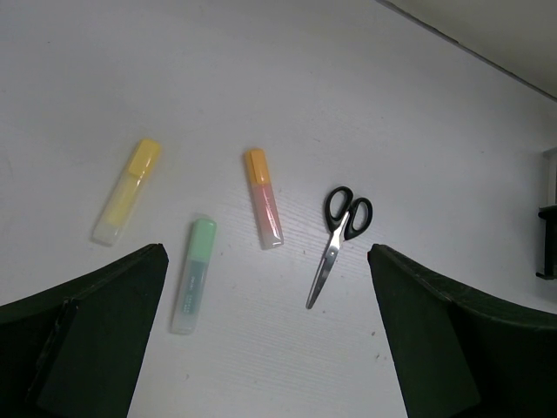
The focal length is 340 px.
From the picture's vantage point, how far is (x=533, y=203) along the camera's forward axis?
1.802 feet

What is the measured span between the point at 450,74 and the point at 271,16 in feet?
1.003

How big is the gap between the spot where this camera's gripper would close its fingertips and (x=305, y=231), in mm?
265

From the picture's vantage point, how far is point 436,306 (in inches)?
3.48

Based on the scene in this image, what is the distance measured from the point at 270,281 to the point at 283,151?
15.9 cm

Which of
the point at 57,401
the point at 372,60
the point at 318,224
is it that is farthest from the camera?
the point at 372,60

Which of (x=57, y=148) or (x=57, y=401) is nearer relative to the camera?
(x=57, y=401)

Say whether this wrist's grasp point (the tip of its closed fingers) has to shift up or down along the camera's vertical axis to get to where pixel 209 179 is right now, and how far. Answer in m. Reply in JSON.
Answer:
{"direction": "up", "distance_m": 0.055}

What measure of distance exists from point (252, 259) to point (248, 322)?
68 mm

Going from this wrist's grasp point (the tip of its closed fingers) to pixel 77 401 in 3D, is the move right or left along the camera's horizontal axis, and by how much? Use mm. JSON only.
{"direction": "left", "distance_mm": 46}

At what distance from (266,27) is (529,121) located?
0.482 meters

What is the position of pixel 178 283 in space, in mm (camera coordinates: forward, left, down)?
(353, 106, 72)

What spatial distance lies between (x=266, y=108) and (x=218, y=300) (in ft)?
0.788

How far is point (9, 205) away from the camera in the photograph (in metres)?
0.320

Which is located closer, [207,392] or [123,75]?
[207,392]

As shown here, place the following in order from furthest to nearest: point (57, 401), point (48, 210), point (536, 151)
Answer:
point (536, 151)
point (48, 210)
point (57, 401)

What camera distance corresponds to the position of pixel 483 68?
579 mm

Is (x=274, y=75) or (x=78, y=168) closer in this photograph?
(x=78, y=168)

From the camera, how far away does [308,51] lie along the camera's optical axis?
0.468 m

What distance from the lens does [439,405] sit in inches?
3.49

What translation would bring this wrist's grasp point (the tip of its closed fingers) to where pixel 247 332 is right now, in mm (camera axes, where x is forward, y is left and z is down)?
(216, 30, 111)

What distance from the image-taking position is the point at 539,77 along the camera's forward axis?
0.620m

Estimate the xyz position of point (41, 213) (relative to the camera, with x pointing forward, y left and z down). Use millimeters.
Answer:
(327, 232, 0)

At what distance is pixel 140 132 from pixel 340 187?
24.4 cm

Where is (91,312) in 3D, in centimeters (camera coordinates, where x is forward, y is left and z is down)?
(9.2, 5.1, 2.7)

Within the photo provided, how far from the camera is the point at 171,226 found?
36.3 centimetres

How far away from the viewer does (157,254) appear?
0.459ft
